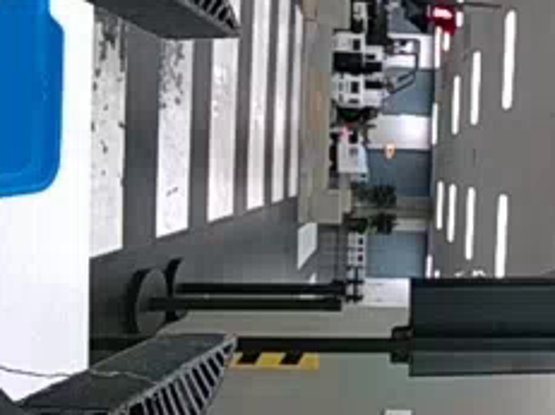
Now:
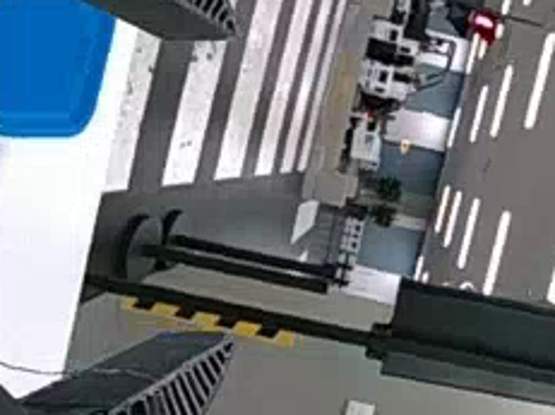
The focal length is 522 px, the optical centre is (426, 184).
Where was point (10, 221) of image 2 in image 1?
[1, 290]
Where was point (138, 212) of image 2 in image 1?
[137, 268]
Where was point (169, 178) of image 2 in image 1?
[162, 229]
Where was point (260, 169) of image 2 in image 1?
[252, 202]
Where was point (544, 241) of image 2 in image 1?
[545, 215]
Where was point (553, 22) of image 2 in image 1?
[510, 0]
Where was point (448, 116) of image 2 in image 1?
[426, 113]
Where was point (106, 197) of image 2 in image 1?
[100, 260]
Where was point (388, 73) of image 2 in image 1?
[359, 83]
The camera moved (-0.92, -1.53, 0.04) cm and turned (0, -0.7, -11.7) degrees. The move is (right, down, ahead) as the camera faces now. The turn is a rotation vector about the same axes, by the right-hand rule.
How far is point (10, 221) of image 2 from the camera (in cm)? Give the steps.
In image 1: (1, 290)
Lens distortion: too large to triangulate
Depth ≈ 40.9 cm
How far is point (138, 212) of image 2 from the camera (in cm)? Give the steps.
In image 1: (137, 268)
Lens distortion: small
With the camera's turn undone = (137, 268) rotated by (0, 0.7, 11.7) degrees = (134, 208)
Disparity in x = 134 − 138 = -4 px, too small to triangulate
Depth ≈ 219.7 cm
